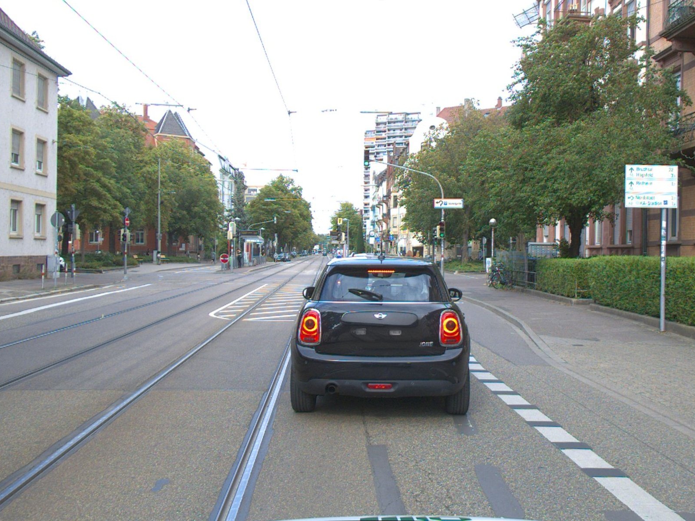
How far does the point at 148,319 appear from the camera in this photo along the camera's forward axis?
1614cm

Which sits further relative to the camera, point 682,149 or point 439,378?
point 682,149

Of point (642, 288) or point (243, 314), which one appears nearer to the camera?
point (642, 288)

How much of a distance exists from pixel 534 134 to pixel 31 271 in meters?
24.7

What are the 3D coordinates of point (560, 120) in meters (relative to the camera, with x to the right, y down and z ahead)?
(7.00, -4.38, 22.68)

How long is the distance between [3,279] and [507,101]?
72.8ft

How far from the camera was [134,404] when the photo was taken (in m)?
7.42

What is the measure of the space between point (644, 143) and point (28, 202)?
27.2m

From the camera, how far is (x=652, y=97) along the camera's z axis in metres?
20.5

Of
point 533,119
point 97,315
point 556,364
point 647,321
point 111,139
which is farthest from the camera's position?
point 111,139

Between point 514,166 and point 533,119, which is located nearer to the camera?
point 514,166

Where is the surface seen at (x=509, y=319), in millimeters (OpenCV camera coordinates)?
(3870, 1342, 16609)

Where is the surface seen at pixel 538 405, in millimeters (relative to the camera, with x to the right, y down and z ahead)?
(1962, 1421, 7128)

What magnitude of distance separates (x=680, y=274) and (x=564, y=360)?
3667 mm

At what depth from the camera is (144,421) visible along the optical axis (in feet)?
21.3

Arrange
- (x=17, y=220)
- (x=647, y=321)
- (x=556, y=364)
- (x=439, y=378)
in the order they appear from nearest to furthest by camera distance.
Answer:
(x=439, y=378) → (x=556, y=364) → (x=647, y=321) → (x=17, y=220)

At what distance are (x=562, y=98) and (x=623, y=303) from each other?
8688mm

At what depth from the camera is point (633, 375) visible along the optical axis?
29.4 ft

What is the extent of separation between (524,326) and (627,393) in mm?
6497

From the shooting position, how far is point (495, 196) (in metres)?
22.8

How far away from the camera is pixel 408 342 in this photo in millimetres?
6111

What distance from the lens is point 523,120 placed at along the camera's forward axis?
24.4m

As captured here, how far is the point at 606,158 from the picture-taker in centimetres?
1944
